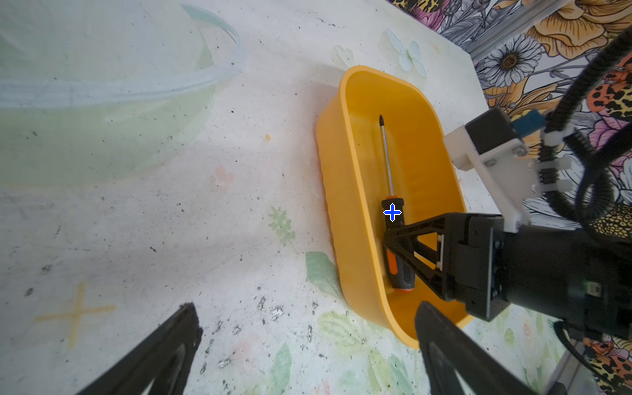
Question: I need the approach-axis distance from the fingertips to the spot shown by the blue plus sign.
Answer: 16.4 cm

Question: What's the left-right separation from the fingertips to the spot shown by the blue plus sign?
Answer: Right by 9.8 cm

